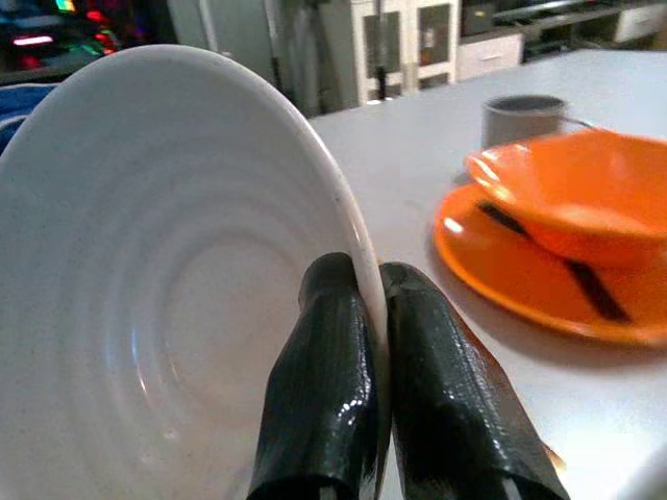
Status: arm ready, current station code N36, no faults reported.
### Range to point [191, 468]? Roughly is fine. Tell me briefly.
Around 0.13 m.

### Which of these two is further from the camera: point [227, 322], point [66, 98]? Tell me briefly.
That's point [227, 322].

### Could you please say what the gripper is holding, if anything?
The gripper is holding a white bowl by its rim.

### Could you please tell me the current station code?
Station code N36

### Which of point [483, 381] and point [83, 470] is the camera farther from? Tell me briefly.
That would be point [83, 470].

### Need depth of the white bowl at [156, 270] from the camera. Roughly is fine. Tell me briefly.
Close to 0.15 m.

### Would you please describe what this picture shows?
A gripper with two black fingers holds a white bowl by its rim above a pale table, with an orange bowl resting on an orange plate and a grey mug nearby.

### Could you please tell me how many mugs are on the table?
There is one mug on the table.

